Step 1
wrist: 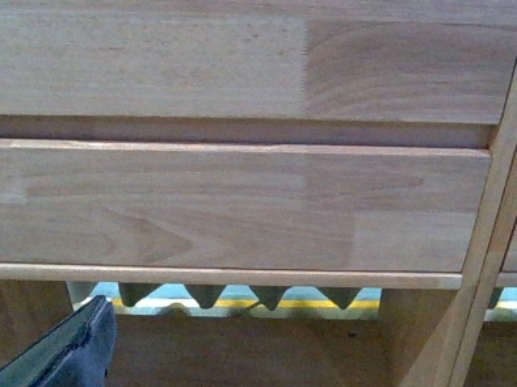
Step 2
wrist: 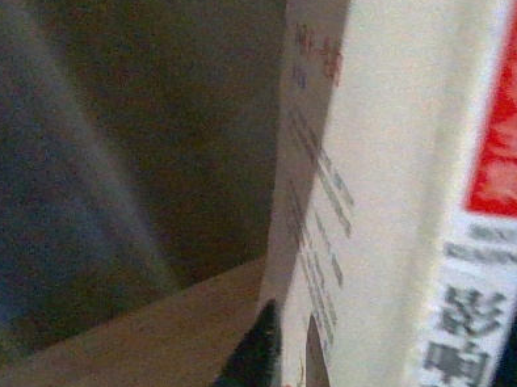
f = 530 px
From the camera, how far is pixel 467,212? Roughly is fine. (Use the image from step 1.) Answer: 18 inches.
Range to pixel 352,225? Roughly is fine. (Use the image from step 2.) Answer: 3 inches.
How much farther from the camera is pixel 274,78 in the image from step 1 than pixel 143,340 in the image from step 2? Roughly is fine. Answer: 4 inches.
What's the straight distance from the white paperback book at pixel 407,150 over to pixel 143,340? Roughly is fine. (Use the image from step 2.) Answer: 11 inches.
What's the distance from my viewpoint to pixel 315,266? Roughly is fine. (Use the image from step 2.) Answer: 4 inches.
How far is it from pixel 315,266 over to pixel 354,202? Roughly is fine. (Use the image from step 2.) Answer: 1 inch.
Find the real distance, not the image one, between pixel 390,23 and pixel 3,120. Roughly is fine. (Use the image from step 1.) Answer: 13 inches.
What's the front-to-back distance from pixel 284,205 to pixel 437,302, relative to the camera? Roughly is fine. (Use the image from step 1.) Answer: 5 inches.
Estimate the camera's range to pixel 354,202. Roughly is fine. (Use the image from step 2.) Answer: 3 inches.
